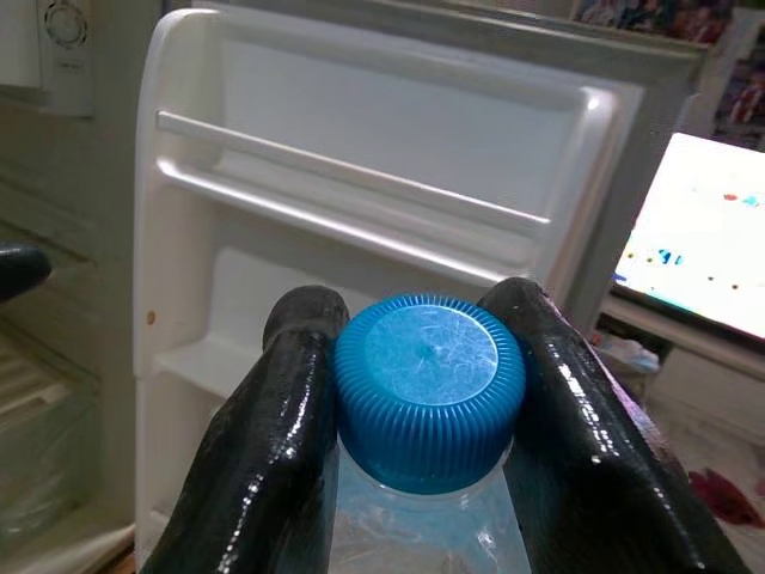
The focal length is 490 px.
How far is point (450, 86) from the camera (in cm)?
34.6
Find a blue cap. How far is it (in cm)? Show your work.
Location: (432, 373)
Endpoints: (429, 295), (429, 493)
Span in pixels = 493 − 295 = 198 px
Real span ≈ 3.0 cm
Distance from the camera = focal length × real span / span in pixels = 490 × 3.0 / 198 = 7.4 cm
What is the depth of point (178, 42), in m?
0.387
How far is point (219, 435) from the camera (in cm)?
6.2
